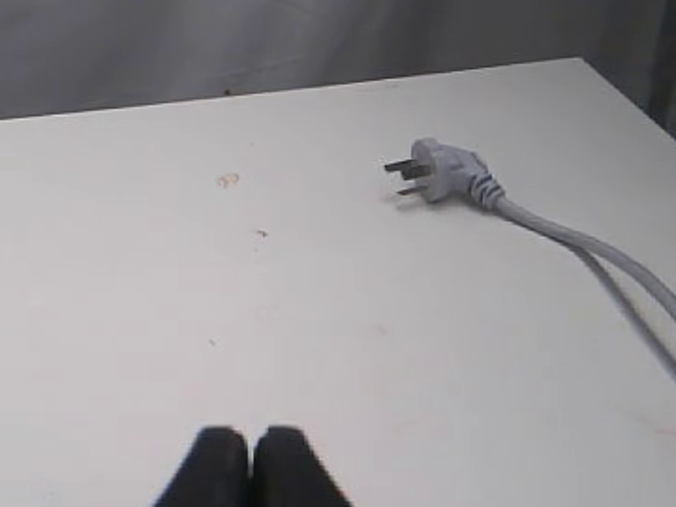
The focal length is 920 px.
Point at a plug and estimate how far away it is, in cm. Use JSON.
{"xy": [436, 169], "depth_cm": 51.5}
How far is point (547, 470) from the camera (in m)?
0.355
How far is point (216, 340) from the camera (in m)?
0.433
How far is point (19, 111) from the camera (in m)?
0.951
